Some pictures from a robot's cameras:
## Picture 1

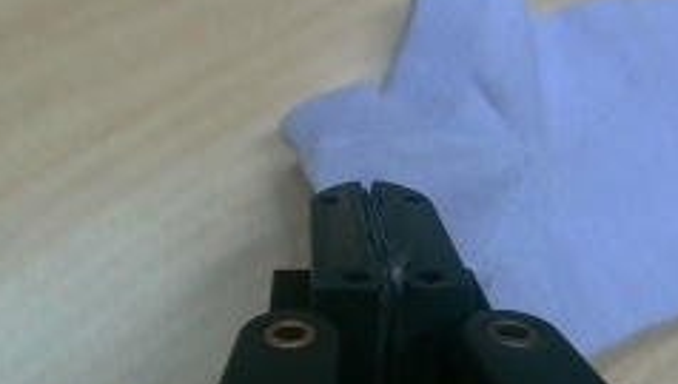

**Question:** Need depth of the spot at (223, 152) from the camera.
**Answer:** The spot at (223, 152) lies at roughly 142 mm from the camera.

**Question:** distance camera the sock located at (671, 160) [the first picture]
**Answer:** Relative to the camera, the sock located at (671, 160) sits at a depth of 144 mm.

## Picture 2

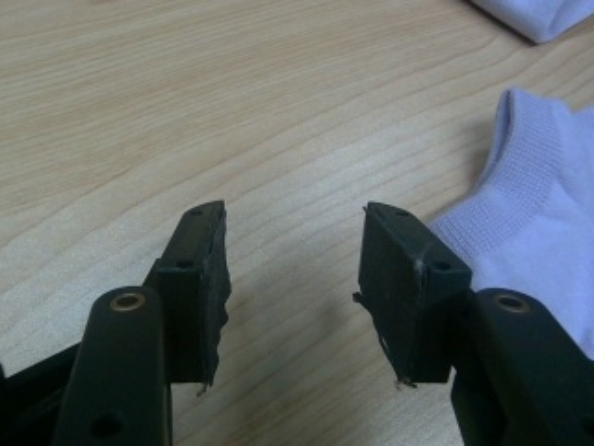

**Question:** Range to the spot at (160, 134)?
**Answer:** The z-distance from the camera to the spot at (160, 134) is 140 mm.

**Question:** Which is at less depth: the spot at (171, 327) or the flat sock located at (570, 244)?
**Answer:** Between the spot at (171, 327) and the flat sock located at (570, 244), the lens is nearest to the spot at (171, 327).

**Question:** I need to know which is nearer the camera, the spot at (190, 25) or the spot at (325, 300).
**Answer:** Of the two, the spot at (190, 25) and the spot at (325, 300), the one nearest the camera is the spot at (325, 300).

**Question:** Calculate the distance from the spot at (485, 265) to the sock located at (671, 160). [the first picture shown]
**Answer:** The straight-line distance between the spot at (485, 265) and the sock located at (671, 160) is 57 mm.

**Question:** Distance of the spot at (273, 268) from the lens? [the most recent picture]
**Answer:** The spot at (273, 268) has a depth from the camera of 122 mm.

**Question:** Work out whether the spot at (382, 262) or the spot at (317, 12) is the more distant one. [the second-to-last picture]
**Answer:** Of the spot at (382, 262) and the spot at (317, 12), the more distant from the viewpoint is the spot at (317, 12).

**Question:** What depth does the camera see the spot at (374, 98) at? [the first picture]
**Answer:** The camera is separated from the spot at (374, 98) by 140 mm.

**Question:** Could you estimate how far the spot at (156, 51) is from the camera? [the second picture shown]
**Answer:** Measured from the camera, the spot at (156, 51) is 158 mm away.

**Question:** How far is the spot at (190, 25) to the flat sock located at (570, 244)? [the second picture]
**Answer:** The Euclidean distance from the spot at (190, 25) to the flat sock located at (570, 244) measures 164 mm.

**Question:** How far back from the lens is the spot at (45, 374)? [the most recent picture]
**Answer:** The photo places the spot at (45, 374) at a depth of 59 mm.

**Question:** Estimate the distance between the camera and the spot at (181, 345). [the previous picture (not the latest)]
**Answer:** The depth at the spot at (181, 345) is 121 mm.

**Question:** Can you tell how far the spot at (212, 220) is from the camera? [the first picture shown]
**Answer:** The distance from the camera to the spot at (212, 220) is 134 mm.

